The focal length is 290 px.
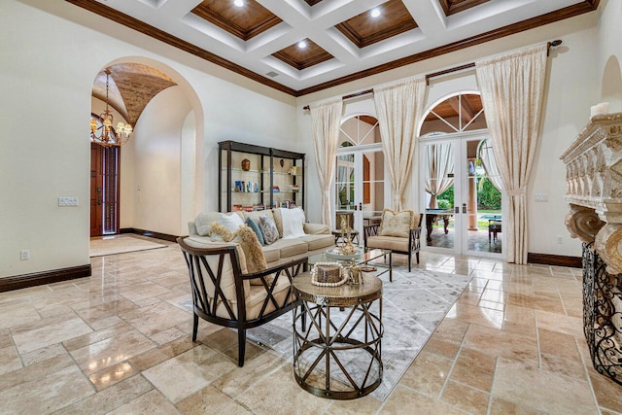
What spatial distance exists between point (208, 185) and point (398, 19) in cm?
446

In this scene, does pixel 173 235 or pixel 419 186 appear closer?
pixel 419 186

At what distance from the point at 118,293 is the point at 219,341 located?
1.96 metres

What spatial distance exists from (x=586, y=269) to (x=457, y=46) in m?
4.53

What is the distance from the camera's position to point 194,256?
2.05 meters

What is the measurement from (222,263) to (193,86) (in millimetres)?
4658

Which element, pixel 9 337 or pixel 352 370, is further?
pixel 9 337

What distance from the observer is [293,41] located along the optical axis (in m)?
5.18

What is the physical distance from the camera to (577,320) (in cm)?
268

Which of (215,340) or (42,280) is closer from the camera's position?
(215,340)

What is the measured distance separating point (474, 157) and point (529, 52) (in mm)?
1784

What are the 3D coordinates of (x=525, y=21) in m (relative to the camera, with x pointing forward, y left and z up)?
(4.62, -3.38, 2.93)

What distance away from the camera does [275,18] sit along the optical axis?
484 cm

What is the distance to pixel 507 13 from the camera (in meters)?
4.41

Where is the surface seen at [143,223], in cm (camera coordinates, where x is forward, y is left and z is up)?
(848, 485, -45)

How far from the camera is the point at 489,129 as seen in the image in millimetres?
5047

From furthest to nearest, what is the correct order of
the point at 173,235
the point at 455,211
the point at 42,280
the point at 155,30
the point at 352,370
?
the point at 173,235 → the point at 455,211 → the point at 155,30 → the point at 42,280 → the point at 352,370

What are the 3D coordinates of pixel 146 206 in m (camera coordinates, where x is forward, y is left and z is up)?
(8.38, 4.71, 0.03)

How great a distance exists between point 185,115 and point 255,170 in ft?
7.92

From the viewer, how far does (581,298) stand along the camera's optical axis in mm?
3201

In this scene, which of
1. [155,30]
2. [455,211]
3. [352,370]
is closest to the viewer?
[352,370]

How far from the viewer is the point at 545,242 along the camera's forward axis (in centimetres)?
475

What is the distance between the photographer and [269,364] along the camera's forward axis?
78.3 inches
